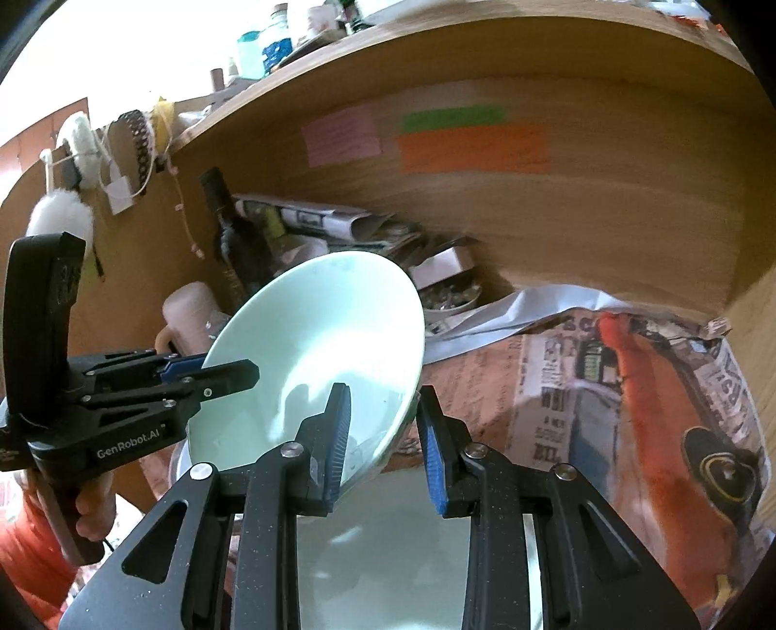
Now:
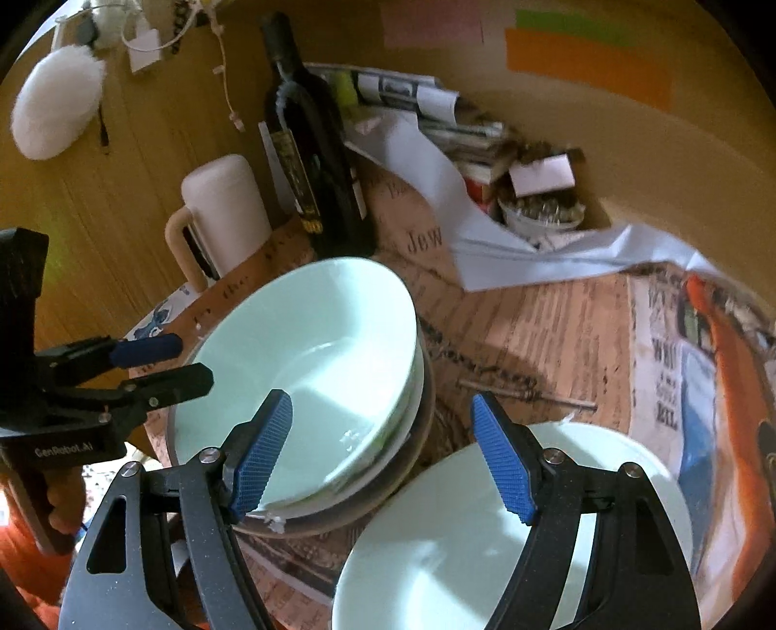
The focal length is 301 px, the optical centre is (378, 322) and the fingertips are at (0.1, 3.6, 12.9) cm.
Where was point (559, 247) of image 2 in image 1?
[455, 327]
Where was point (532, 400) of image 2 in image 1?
[412, 454]
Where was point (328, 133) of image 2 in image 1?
[261, 268]
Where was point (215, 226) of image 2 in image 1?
[191, 344]
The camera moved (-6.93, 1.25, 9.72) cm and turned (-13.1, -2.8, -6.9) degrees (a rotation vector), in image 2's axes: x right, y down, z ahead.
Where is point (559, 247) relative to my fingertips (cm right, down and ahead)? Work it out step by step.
Match in image 1: (455, 327)
Lens distortion: too large to triangulate
Depth by eye ≈ 26.3 cm
Right of the camera ≈ 18.8 cm
Down from the camera ≈ -7.7 cm
From the fingertips = (right, down, depth) - fingertips = (18.8, -7.7, 26.3) - (0.1, 3.6, 12.9) = (18.7, -11.3, 13.4) cm
Between the fingers? no
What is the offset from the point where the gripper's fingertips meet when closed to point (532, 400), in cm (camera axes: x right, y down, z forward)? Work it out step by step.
Match in image 1: (412, 454)
Lens distortion: too large to triangulate
Depth by eye ≈ 17.9 cm
Right of the camera ≈ 10.4 cm
Down from the camera ≈ 5.3 cm
From the fingertips = (right, down, depth) - fingertips = (10.4, 5.3, 17.9) - (0.1, 3.6, 12.9) = (10.3, 1.7, 5.0) cm
Between the fingers? no
